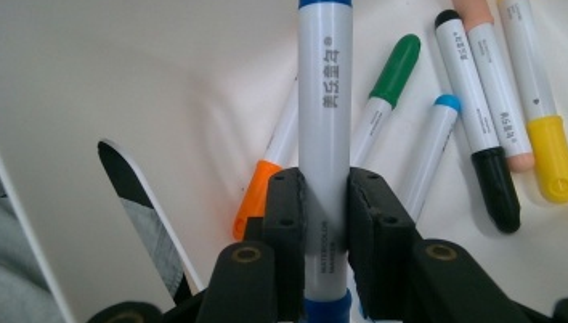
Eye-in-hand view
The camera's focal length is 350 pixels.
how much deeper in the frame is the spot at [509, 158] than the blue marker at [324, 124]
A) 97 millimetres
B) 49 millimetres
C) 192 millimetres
A
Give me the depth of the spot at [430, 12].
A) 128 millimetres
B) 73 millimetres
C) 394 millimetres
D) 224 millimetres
D
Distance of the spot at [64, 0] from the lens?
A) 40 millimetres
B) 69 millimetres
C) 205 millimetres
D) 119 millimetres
D
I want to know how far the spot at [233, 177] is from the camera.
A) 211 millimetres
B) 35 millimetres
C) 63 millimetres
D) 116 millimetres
A
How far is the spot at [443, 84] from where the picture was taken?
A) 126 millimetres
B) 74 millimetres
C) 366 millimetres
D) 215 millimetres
D
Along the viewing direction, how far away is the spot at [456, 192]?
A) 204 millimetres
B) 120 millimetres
A
